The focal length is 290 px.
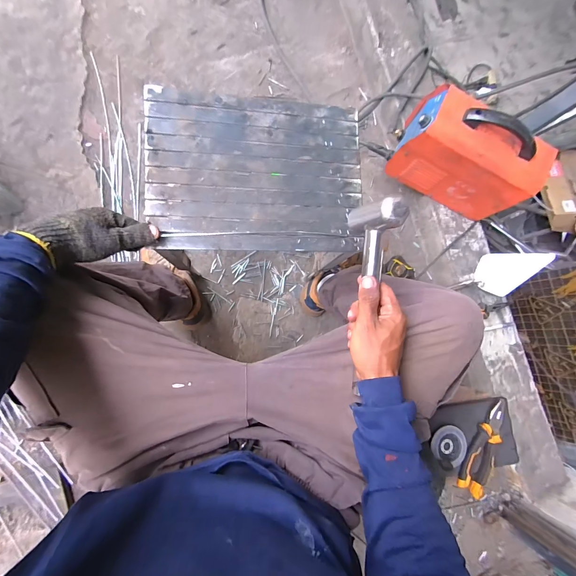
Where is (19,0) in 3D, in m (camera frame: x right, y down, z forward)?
(-0.742, -0.790, 0.853)

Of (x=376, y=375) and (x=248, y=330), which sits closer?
(x=376, y=375)

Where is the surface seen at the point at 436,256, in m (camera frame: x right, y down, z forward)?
(0.458, -0.094, 0.880)

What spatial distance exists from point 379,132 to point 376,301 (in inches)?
32.29

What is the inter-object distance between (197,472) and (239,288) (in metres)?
0.554

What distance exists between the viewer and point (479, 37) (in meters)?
1.472

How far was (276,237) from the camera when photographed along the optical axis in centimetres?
47.3

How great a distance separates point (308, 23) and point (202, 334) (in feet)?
3.401

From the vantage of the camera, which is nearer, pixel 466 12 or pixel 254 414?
pixel 254 414

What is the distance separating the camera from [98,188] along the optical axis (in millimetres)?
816

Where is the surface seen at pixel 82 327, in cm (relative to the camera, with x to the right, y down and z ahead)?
(-24.6, 4.9, 34.5)

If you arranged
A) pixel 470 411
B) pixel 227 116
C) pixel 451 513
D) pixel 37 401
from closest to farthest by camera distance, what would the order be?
pixel 37 401 < pixel 227 116 < pixel 470 411 < pixel 451 513

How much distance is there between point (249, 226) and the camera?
0.465 metres

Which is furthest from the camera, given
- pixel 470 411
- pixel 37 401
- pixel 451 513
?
pixel 451 513

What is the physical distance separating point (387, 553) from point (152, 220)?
516 mm

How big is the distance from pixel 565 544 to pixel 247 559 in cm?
101.5

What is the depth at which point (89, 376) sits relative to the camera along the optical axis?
1.114ft

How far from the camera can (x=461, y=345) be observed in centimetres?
37.9

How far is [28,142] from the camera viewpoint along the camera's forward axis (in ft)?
2.688

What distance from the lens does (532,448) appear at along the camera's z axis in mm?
808

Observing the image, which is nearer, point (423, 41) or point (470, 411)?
point (470, 411)

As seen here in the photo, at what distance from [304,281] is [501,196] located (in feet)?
1.817

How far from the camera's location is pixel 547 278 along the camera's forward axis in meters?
0.823
